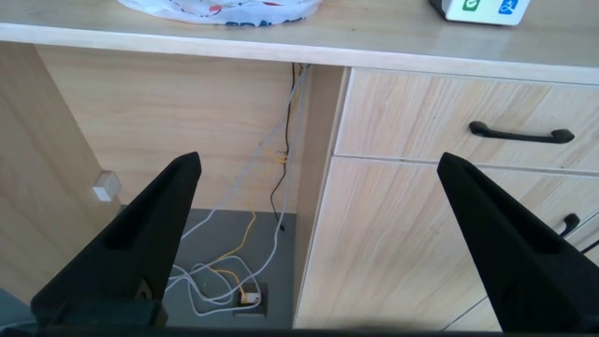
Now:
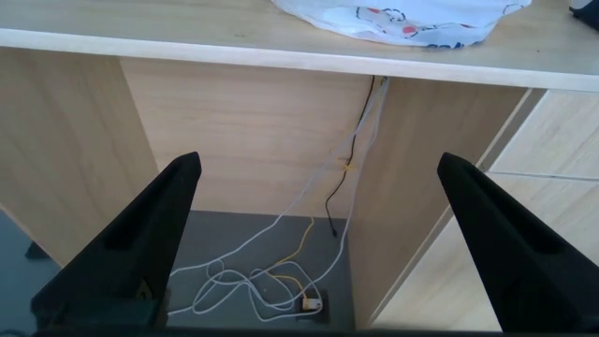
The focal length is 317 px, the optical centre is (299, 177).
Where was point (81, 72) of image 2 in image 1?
out of view
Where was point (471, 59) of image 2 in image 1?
[269, 36]
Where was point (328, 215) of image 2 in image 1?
[273, 210]
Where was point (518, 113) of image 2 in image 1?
[341, 93]
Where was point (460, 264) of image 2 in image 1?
[353, 253]
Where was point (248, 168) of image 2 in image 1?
hidden
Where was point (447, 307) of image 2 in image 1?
[362, 298]
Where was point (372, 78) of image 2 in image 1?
[290, 66]
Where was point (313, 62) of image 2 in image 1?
[102, 41]
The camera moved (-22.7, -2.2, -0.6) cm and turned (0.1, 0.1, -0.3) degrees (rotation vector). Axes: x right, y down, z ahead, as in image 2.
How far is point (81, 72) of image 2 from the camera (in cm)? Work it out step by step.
In image 1: out of view, so can't triangulate
Depth: about 74.2 cm
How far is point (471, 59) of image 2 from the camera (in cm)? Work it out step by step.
In image 1: (269, 36)
Lens distortion: small
Corrected for the turn = (269, 36) rotated by (-0.1, -0.1, 0.3) degrees = (269, 36)
Disparity in x = 269 - 471 = -202 px
Pixels from centre = 269 - 299 = -30 px
Depth = (focal length * move right - pixels from centre * move ahead) / disparity = (317 * (-22.7) - (-30) * (-0.6)) / (-202) = (-7195.9 - 18) / (-202) = -7213.9 / (-202) = 35.7 cm
